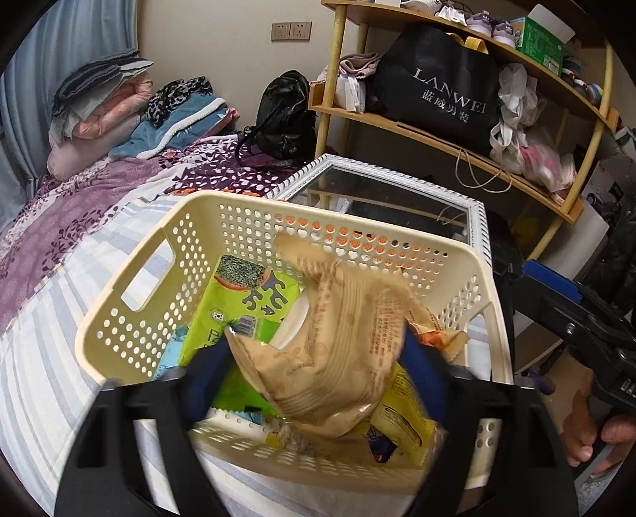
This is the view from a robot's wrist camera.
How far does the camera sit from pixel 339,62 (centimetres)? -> The camera is 45.9 centimetres from pixel 339,62.
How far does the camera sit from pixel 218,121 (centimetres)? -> The camera is 90.7 centimetres from pixel 218,121.
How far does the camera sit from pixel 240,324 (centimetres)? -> The camera is 14.6 centimetres from pixel 240,324.
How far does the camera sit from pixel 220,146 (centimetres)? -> The camera is 85.4 centimetres from pixel 220,146.
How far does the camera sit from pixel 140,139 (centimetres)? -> The camera is 81.9 centimetres from pixel 140,139.
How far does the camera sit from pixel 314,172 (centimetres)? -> The camera is 52.2 centimetres from pixel 314,172.
